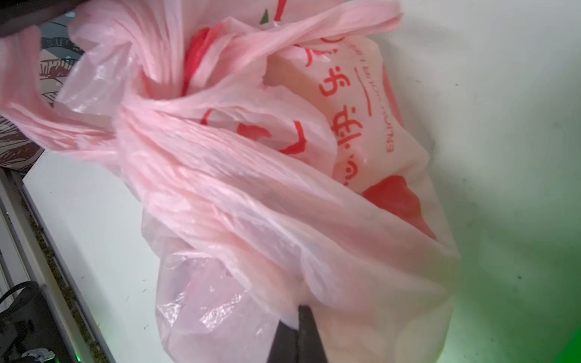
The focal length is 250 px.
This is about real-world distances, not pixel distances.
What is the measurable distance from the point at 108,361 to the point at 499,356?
1.146 feet

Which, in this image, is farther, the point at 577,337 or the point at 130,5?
the point at 577,337

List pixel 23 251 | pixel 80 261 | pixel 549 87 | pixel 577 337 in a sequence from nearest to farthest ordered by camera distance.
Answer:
pixel 577 337
pixel 549 87
pixel 80 261
pixel 23 251

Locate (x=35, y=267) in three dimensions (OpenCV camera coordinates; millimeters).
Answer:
(-313, 98, 319)

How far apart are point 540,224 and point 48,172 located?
54.1cm

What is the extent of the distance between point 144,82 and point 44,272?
35.3 centimetres

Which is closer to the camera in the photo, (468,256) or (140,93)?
(140,93)

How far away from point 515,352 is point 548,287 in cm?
4.5

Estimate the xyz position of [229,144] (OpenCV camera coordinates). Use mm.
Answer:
(-21, -12, 87)

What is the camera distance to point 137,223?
0.284 m

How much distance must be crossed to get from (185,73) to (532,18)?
277 mm

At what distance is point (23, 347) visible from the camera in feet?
0.910

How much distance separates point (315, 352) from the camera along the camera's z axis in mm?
71

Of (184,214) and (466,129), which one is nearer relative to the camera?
(184,214)

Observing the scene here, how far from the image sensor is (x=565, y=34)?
0.191 metres

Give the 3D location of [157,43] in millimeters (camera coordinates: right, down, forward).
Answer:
(-53, -52, 100)

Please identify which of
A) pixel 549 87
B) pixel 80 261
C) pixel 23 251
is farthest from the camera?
pixel 23 251

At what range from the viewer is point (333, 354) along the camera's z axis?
0.098 m

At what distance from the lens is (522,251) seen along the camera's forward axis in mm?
172

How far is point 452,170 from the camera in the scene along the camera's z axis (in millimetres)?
195

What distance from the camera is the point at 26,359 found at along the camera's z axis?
25.6 cm

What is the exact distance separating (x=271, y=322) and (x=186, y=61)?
0.102 metres

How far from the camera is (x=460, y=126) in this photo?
0.657ft
